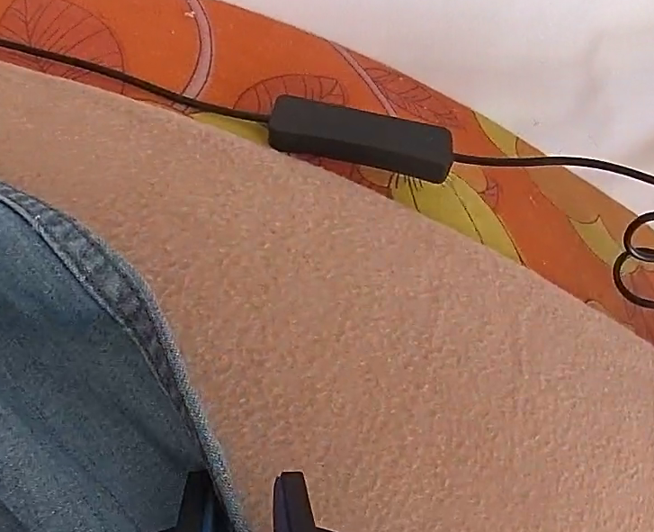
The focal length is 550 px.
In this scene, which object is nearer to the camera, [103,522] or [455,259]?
[103,522]

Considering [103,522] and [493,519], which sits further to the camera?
[493,519]

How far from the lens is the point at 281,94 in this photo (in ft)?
0.690

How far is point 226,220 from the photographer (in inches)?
6.79

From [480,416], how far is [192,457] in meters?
0.097

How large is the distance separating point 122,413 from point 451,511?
9.7 centimetres

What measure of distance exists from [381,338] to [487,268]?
0.203 feet

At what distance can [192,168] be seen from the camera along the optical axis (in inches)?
7.11

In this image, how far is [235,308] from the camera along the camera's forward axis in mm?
157

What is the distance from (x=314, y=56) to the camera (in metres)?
0.255

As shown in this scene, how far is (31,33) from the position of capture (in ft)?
0.672

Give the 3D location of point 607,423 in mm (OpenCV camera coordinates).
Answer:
(113, 57, 192)

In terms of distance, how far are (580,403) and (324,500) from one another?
11.3cm

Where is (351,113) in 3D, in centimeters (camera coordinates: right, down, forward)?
(1.0, -5.9, 21.0)

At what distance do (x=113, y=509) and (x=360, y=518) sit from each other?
6.5cm

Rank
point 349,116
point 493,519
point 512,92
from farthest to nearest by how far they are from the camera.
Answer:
point 512,92
point 349,116
point 493,519

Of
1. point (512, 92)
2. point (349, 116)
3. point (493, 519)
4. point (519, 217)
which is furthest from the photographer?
point (512, 92)

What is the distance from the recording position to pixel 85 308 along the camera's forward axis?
115 millimetres

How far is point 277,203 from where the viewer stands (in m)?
0.184

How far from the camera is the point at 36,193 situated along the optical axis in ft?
0.509

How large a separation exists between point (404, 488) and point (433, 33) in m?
0.209

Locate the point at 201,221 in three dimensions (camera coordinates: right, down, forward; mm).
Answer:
(-39, -14, 169)

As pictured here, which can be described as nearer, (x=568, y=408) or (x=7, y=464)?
(x=7, y=464)
